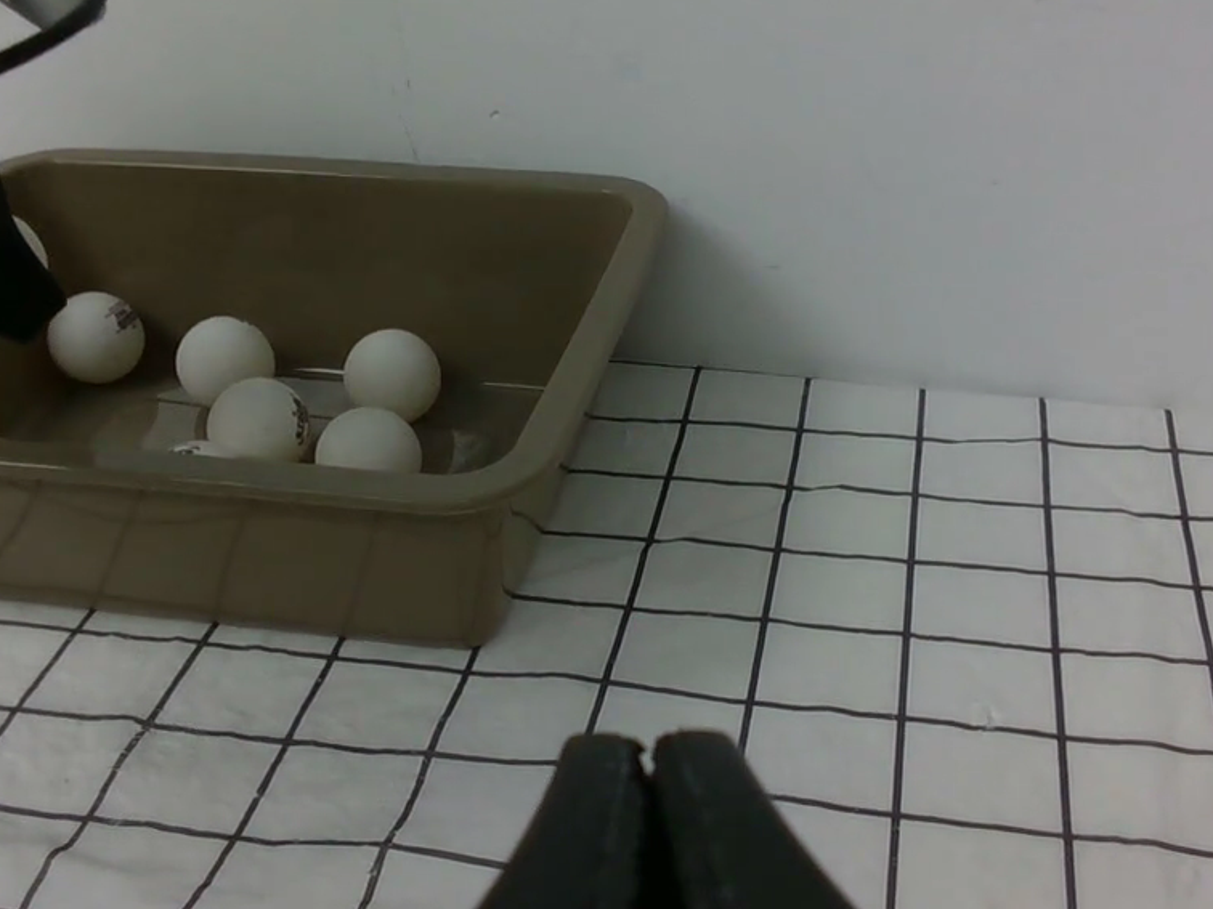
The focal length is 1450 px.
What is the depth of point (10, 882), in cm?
42.5
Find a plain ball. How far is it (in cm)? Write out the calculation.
Position in the image: (395, 369)
Edge pixels: (348, 357), (440, 387)
Size in the image = sqrt((440 - 348)^2 + (387 - 357)^2) = 97 px
Actual size ≈ 3.9 cm
Depth = focal length * actual size / size in the image = 1450 * 3.9 / 97 = 58.3 cm
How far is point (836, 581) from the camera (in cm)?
52.1
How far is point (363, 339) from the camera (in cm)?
60.4
